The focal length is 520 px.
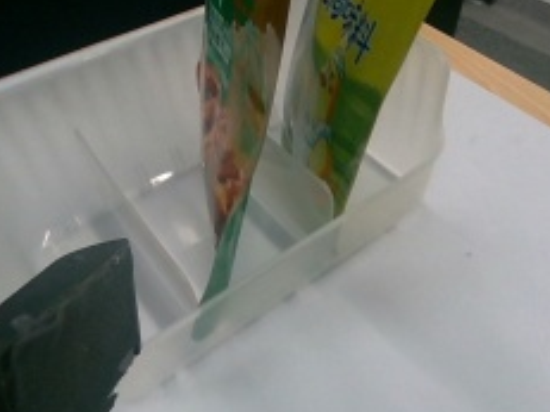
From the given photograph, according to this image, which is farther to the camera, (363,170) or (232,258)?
(363,170)

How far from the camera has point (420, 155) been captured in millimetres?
304

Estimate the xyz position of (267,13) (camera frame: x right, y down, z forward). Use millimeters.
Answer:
(-2, -64, 177)

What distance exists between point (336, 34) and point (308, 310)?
0.139m

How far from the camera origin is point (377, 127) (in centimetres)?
33.4

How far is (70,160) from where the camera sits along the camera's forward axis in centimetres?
30.4

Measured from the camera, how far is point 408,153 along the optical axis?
31.7 centimetres

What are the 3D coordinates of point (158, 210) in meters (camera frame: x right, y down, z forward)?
(-0.072, 0.003, 0.330)

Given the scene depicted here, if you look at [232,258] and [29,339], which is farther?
[232,258]

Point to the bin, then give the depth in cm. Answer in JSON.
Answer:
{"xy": [39, 172], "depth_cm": 29.6}

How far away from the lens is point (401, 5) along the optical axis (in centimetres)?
19.0

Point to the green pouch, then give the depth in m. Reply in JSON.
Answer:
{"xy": [232, 127], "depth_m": 0.209}

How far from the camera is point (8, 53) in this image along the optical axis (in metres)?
1.200

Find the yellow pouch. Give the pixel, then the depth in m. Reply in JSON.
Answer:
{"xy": [375, 55], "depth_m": 0.209}

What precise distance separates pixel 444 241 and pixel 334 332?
0.288ft

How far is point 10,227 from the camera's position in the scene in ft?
0.959

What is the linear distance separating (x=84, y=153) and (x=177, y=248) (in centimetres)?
7.5

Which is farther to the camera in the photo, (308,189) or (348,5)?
(308,189)

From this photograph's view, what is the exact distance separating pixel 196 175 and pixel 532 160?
0.223m

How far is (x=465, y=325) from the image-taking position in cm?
25.7
